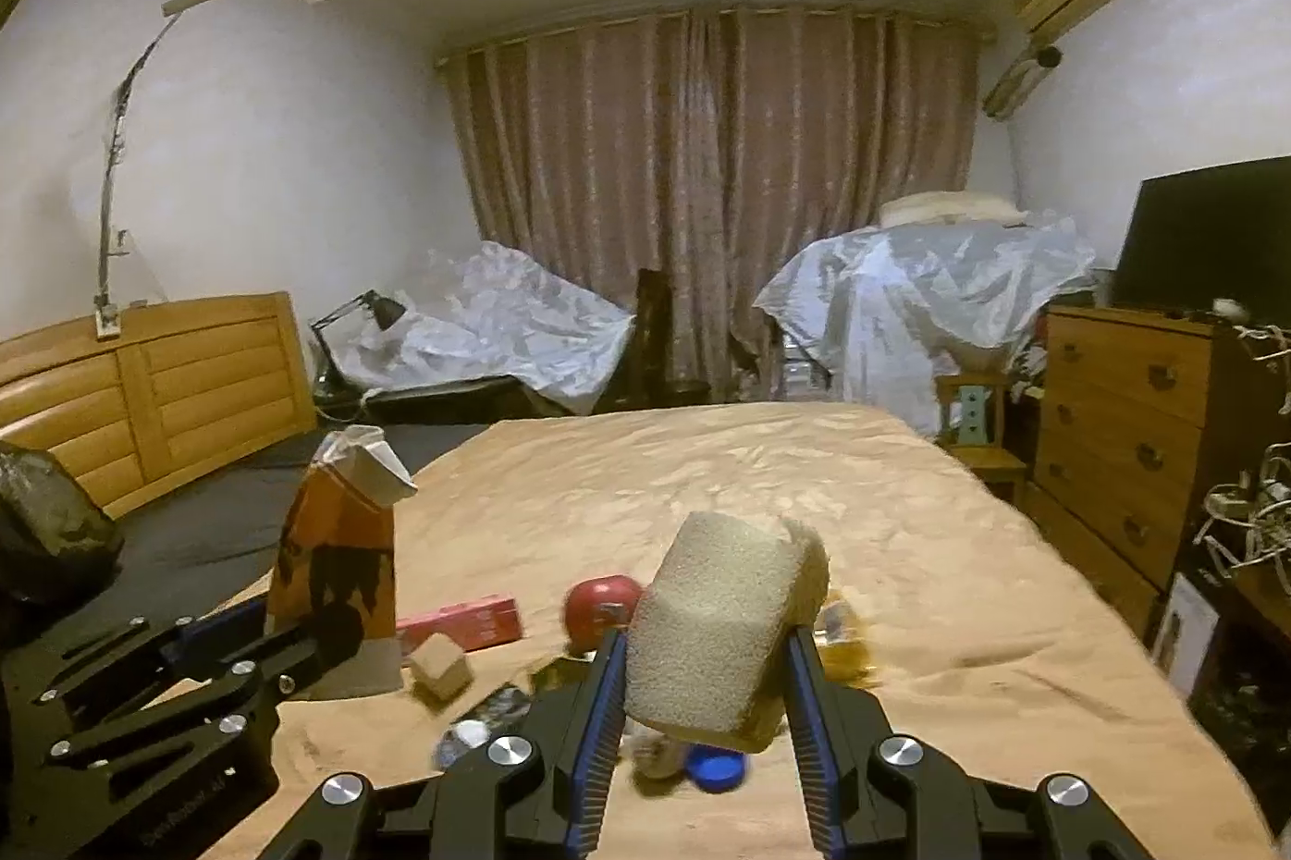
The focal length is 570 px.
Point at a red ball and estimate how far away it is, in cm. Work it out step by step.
Pixel: (601, 604)
Edges: (566, 633), (633, 578)
Size in the image = sqrt((633 - 566)^2 + (633 - 578)^2) = 87 px
True size ≈ 7.4 cm
Depth = focal length * true size / size in the image = 570 * 7.4 / 87 = 48.5 cm
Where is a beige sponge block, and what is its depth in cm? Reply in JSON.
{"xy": [721, 627], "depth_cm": 11.6}
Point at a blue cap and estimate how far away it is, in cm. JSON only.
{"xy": [717, 766], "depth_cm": 32.9}
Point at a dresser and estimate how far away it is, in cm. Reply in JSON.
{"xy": [1133, 442], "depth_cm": 109.5}
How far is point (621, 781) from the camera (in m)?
0.334
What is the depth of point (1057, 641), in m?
0.420
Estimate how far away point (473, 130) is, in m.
2.350
